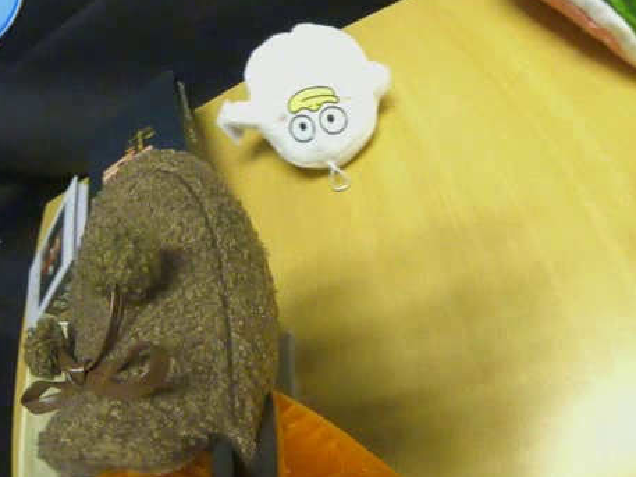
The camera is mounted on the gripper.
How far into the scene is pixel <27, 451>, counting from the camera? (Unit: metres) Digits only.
0.284
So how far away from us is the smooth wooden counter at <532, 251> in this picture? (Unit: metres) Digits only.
0.371
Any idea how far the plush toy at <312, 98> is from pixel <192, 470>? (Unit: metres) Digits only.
0.423
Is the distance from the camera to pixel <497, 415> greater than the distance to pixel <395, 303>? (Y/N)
N.
